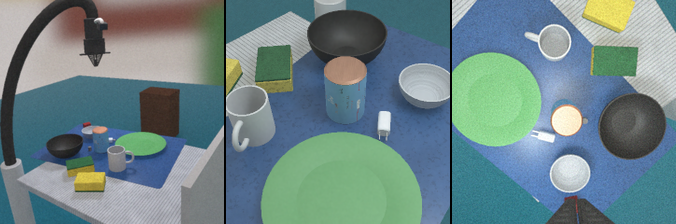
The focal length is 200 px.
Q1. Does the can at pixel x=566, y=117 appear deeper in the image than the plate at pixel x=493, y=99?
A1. no

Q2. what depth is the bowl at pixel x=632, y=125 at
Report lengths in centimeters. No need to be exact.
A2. 57 centimeters, roughly.

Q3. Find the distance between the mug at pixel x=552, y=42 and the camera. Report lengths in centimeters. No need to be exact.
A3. Its depth is about 52 centimeters.

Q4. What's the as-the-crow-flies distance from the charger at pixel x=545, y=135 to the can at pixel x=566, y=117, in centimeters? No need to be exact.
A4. 12 centimeters or so.

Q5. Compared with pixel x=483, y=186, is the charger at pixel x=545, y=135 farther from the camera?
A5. no

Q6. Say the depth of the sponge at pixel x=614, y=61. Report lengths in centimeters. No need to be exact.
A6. 50 centimeters from the camera.

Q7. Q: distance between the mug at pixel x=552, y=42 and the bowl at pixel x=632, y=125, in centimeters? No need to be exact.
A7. Around 32 centimeters, point to point.

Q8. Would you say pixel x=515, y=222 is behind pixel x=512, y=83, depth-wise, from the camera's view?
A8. yes

